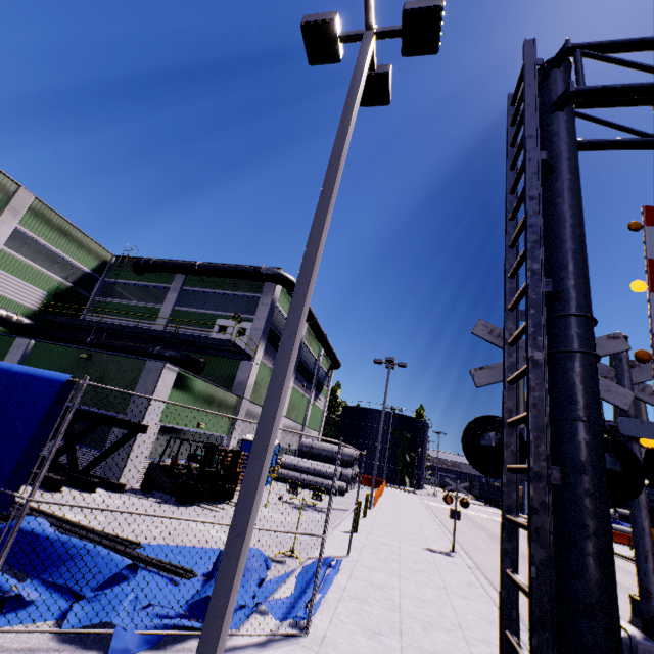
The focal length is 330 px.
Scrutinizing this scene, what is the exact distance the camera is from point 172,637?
4781 mm

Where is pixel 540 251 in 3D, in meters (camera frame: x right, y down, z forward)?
(2.30, -0.81, 3.54)

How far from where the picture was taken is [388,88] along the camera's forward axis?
6523 mm

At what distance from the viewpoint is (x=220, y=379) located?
2253 cm

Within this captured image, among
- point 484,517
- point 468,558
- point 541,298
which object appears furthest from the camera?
point 484,517

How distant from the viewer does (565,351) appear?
329cm

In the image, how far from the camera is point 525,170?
398 cm

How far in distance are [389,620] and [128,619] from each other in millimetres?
4753

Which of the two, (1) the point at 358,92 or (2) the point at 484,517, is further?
(2) the point at 484,517

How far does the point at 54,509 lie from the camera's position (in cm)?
892

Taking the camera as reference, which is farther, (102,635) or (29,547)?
(29,547)

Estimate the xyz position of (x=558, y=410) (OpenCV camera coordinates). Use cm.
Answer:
(225, 81, 317)

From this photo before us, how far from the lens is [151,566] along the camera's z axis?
642 cm

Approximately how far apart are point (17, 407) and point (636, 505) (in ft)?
27.2

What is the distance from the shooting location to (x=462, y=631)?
264 inches

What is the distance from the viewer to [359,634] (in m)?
5.70

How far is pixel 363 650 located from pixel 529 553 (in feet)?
14.5

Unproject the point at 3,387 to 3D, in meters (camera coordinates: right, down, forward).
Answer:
(-4.91, 0.92, 4.96)

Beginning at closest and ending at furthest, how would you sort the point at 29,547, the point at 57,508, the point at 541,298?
1. the point at 541,298
2. the point at 29,547
3. the point at 57,508

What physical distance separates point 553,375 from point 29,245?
31.0 m

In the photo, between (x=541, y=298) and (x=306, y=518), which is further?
(x=306, y=518)

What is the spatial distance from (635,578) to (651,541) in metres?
23.6

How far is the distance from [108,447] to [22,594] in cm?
942
